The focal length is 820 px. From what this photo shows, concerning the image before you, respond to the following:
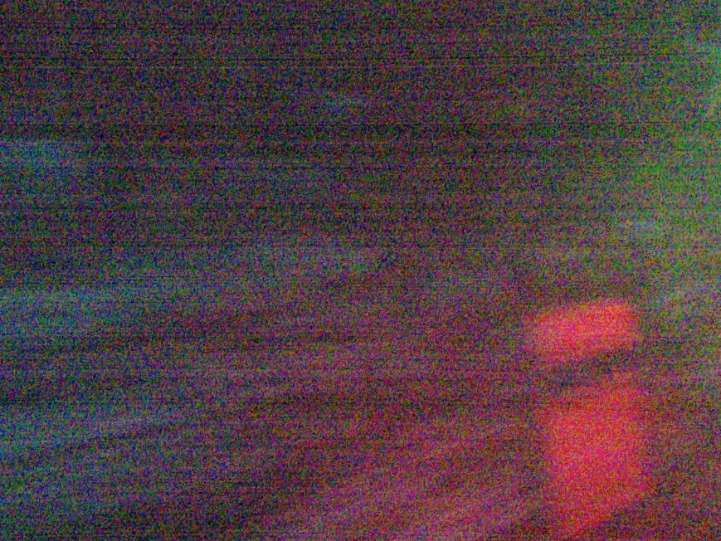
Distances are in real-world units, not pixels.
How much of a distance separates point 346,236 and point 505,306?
1161mm

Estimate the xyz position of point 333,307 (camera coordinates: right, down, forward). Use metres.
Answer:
(-0.16, 0.20, 4.72)

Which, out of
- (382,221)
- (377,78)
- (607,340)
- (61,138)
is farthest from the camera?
(377,78)

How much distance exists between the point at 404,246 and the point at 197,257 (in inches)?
70.9

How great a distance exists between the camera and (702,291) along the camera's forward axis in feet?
27.2

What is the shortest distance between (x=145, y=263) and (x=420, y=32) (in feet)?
15.2

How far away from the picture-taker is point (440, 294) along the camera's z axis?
5506mm

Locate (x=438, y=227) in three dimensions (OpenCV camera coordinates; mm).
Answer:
(598, -331, 6751)

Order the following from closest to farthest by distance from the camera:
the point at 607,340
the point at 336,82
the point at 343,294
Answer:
the point at 343,294
the point at 607,340
the point at 336,82

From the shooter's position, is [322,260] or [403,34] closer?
[322,260]

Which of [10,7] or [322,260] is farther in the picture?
[322,260]

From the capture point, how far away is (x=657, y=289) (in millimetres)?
7597

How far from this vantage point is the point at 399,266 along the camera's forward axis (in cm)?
556

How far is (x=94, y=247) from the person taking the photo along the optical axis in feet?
14.2

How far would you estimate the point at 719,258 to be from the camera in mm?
9279

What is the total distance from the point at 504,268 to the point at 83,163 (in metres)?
3.36

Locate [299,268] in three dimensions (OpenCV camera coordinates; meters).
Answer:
(-0.36, -0.01, 4.80)

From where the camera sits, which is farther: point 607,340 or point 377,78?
point 377,78

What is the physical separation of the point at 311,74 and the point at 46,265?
562cm

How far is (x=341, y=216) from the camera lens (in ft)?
19.5

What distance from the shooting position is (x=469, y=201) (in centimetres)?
795

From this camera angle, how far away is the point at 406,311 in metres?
5.08

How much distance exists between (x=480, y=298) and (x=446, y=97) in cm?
271
